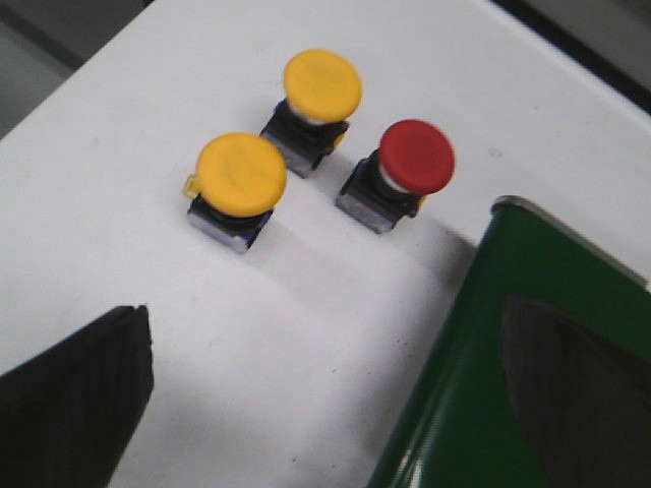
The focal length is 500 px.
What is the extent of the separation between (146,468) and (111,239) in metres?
0.110

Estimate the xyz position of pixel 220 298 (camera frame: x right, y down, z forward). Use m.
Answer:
(-0.056, 0.040, 0.263)

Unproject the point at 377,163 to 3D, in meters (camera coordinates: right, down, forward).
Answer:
(0.026, -0.029, 0.247)

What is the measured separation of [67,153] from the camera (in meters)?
0.264

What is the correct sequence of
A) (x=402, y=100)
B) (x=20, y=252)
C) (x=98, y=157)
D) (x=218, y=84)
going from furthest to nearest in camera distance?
(x=402, y=100)
(x=218, y=84)
(x=98, y=157)
(x=20, y=252)

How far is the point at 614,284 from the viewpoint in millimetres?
246

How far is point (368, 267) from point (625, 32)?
0.251 meters

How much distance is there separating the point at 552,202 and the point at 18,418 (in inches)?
13.19

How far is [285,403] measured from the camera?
0.835 ft

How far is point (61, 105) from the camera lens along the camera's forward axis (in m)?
0.271

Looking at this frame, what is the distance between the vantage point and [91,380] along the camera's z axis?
78 mm

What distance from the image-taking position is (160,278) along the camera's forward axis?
257 millimetres

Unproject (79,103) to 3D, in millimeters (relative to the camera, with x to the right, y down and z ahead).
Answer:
(-134, -64, 274)

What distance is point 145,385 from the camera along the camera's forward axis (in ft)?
0.321

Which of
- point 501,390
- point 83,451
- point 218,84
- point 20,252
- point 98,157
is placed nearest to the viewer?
point 83,451

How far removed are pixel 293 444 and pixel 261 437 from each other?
0.053 ft

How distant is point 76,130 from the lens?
0.882ft

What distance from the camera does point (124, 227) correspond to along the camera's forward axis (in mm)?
260

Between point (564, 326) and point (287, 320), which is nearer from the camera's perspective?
point (564, 326)

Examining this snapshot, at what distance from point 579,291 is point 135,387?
0.213m

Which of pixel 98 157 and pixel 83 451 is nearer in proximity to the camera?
pixel 83 451

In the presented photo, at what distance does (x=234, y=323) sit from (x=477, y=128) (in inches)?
8.09

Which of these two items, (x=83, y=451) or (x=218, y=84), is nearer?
(x=83, y=451)
